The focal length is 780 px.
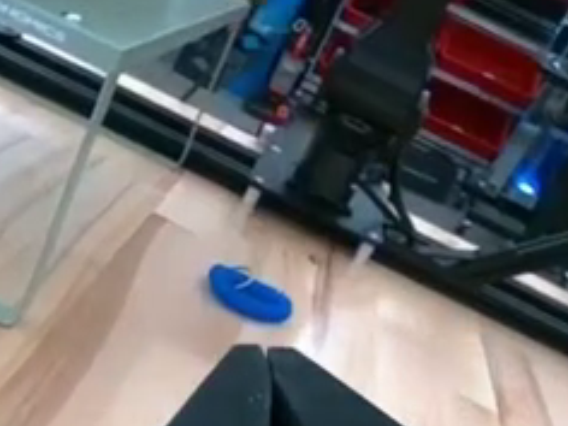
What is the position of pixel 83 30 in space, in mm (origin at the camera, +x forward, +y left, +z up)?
(326, 86, 77)

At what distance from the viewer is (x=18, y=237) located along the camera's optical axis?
454 millimetres

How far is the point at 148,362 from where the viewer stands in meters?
0.404

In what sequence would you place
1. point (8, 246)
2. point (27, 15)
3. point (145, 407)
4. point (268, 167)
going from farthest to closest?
point (268, 167) > point (8, 246) > point (145, 407) > point (27, 15)

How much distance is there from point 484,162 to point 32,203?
3.580m

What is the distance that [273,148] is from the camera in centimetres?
74.4

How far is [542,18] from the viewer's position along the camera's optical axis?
3.963m

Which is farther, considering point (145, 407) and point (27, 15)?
point (145, 407)

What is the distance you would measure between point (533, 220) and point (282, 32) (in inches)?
57.02

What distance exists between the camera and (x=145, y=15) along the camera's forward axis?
40.7 cm

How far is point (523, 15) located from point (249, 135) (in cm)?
343.7

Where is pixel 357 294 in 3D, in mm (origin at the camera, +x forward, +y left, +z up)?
(606, -54, -63)

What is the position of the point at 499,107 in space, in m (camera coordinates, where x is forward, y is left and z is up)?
(3.893, -1.013, 0.502)

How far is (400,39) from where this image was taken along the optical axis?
2.059 ft

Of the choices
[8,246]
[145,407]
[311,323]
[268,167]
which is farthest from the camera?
[268,167]

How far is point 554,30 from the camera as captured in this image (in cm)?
389.8

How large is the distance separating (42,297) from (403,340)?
273 mm

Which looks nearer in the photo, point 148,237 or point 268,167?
point 148,237

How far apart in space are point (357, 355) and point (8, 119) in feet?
1.064

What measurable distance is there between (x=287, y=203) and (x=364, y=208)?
8.2 cm

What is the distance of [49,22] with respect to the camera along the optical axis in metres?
0.325

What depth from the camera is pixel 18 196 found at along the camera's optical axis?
0.500 meters
